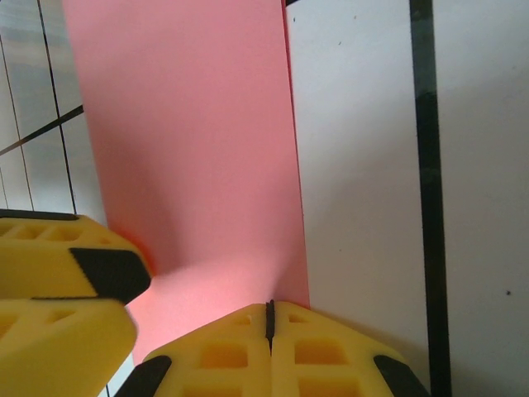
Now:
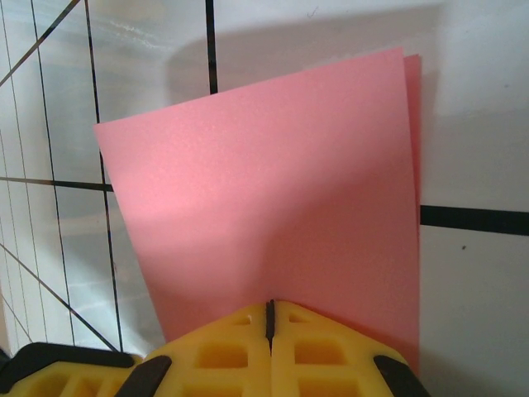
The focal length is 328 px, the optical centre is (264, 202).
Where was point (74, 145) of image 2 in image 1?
[33, 94]
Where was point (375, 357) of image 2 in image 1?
on the gripper
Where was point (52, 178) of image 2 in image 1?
[18, 137]
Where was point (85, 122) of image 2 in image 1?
[39, 66]
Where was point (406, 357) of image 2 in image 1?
on the gripper
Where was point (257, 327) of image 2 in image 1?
on the gripper
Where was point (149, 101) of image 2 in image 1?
[84, 18]
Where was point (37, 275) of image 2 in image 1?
hidden
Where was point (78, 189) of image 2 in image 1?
[39, 137]
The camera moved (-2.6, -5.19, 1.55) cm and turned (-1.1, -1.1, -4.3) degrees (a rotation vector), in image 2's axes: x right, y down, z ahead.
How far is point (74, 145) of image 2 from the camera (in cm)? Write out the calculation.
Same point in image 1: (33, 94)
Lens distortion: small
Corrected for the turn = (33, 94) rotated by (1.1, 1.1, 4.3) degrees = (50, 72)
Parallax in y = 72 − 145 = -73 px
Pixels from centre = 72 − 202 = -130 px
Depth = (focal length × move down − pixels from centre × move ahead) ÷ parallax = (328 × (-5.19) − (-130) × 1.55) ÷ (-73) = (-1702.32 − (-201.5)) ÷ (-73) = -1500.82 ÷ (-73) = 20.6 cm
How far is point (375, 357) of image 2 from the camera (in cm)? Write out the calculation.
Same point in image 1: it moves with the camera, so can't triangulate
Estimated depth ≈ 6.2 cm
